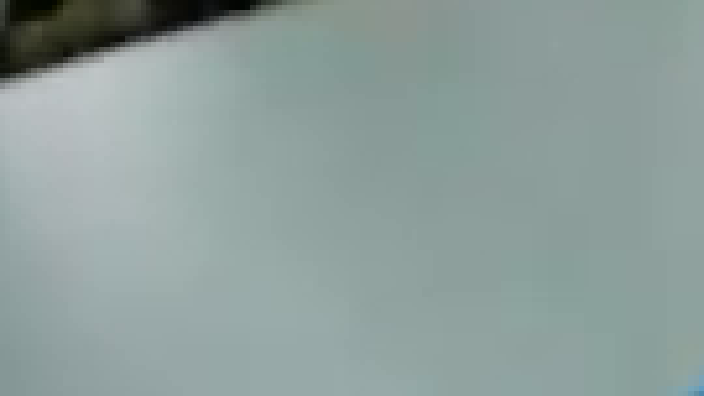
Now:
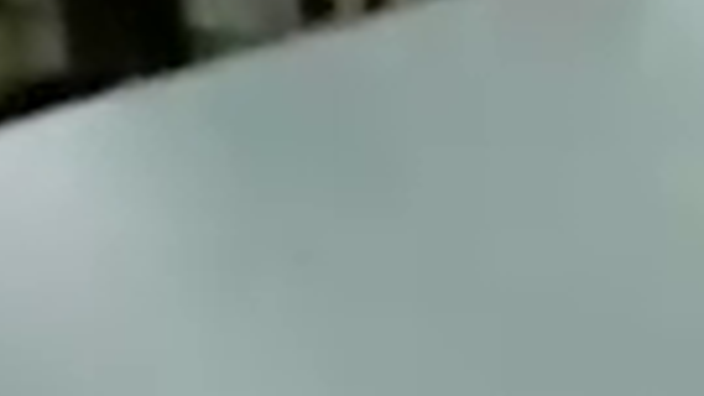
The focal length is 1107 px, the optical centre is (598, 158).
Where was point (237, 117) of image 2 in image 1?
[338, 46]
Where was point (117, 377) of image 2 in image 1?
[260, 265]
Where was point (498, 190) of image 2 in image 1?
[623, 108]
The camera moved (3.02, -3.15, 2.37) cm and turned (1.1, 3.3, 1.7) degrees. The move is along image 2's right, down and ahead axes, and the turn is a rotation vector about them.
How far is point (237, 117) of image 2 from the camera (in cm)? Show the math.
Match in image 1: (338, 46)
Lens distortion: too large to triangulate
Depth: about 65.4 cm
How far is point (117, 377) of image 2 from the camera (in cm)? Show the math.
Match in image 1: (260, 265)
Lens distortion: too large to triangulate
Depth: about 41.5 cm
